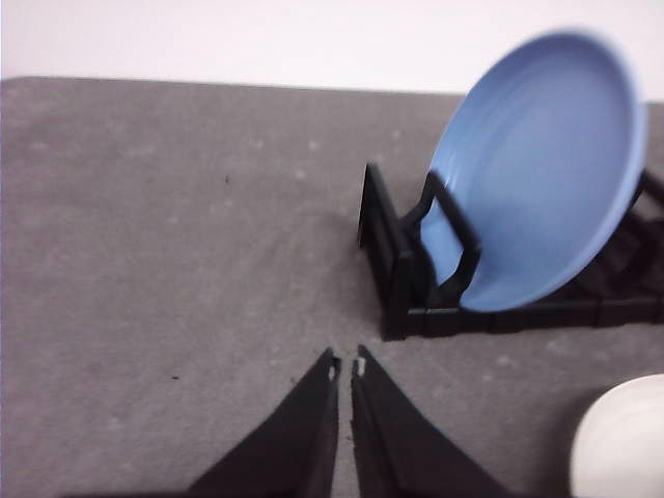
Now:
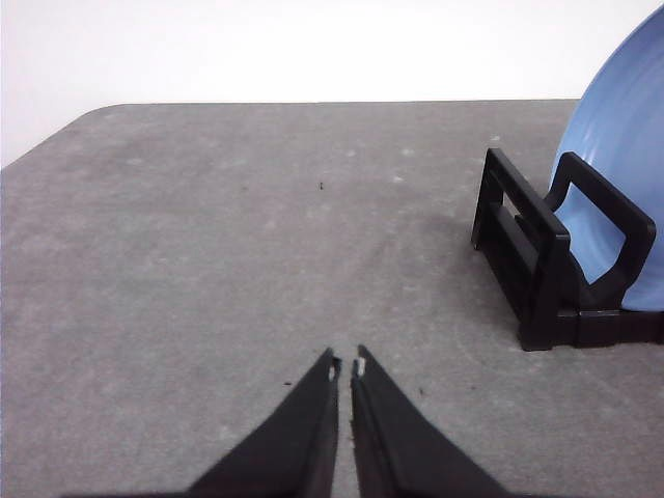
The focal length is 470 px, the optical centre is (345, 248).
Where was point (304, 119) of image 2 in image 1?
[217, 104]
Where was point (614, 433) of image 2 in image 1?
[439, 410]
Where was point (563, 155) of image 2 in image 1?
[429, 173]
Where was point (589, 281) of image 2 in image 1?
[439, 283]
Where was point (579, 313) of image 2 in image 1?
[426, 311]
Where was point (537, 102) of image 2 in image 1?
[441, 95]
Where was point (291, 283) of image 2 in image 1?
[187, 281]
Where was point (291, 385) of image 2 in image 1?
[179, 379]
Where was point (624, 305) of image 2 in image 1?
[461, 304]
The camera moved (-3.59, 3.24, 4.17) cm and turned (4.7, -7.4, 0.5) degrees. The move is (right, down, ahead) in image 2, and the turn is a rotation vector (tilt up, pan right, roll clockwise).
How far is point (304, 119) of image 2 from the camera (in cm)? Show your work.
In image 1: (217, 104)
Lens distortion: small
Without the rotation = (217, 104) rotated by (-4.7, 7.4, -0.5) degrees = (281, 149)
Parallax in y = 149 - 119 = 30 px
Pixels from centre = 149 - 248 = -99 px
Depth = (focal length · move down - pixels from centre · move ahead) / parallax = (470 · 3.24 - (-99) · 4.17) / 30 = (1522.8 - (-412.83)) / 30 = 1935.63 / 30 = 64.5 cm
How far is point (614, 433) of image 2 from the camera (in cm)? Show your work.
In image 1: (439, 410)
Lens distortion: small
Without the rotation = (439, 410) rotated by (-4.7, 7.4, -0.5) degrees = (510, 460)
Parallax in x = 510 - 614 = -104 px
Pixels from centre = 510 - 345 = 165 px
Depth = (focal length · move right - pixels from centre · move ahead) / parallax = (470 · (-3.59) - 165 · 4.17) / (-104) = (-1687.3 - 688.05) / (-104) = -2375.35 / (-104) = 22.8 cm
